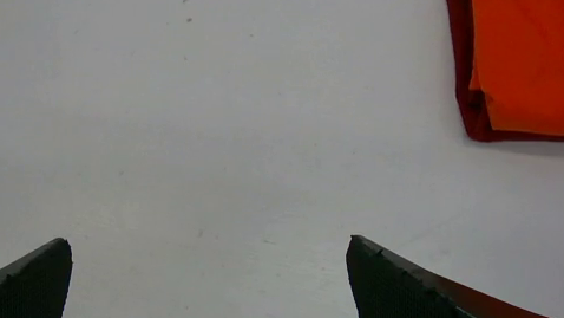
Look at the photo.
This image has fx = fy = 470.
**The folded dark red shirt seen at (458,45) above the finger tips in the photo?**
yes

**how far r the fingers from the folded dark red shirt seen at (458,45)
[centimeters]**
40.1 centimeters

